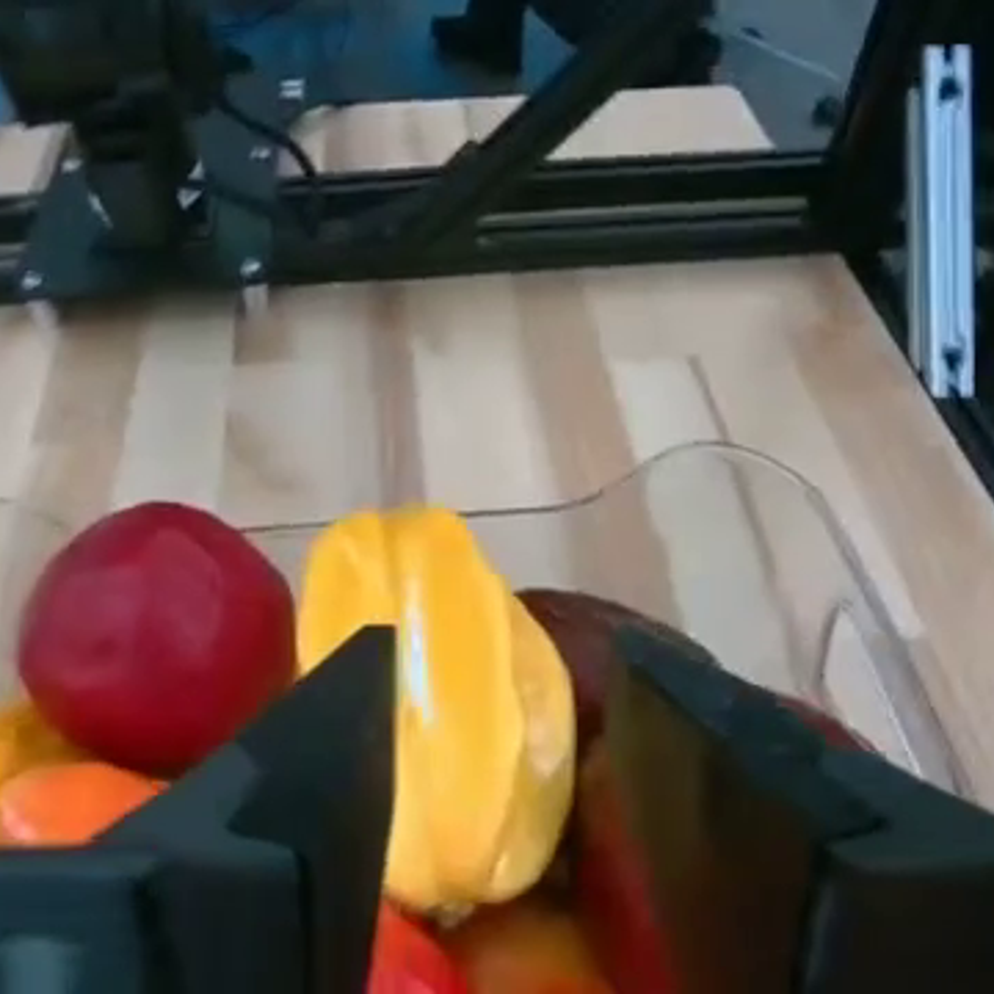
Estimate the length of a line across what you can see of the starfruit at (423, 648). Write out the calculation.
Physical size ≈ 9.1 cm
Endpoints: (371, 512), (519, 893)
Size in the image = √((519 − 371)² + (893 − 512)²) = 409 px
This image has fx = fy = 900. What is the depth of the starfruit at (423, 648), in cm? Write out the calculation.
Distance from the camera = focal length × physical size ÷ size in the image = 900 × 9.1 ÷ 409 = 20.0 cm
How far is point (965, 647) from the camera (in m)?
0.317
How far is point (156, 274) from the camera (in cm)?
42.8
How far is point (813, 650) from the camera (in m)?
0.318
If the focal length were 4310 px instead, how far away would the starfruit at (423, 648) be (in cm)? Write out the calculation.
Distance from the camera = focal length × physical size ÷ size in the image = 4310 × 9.1 ÷ 409 = 95.9 cm
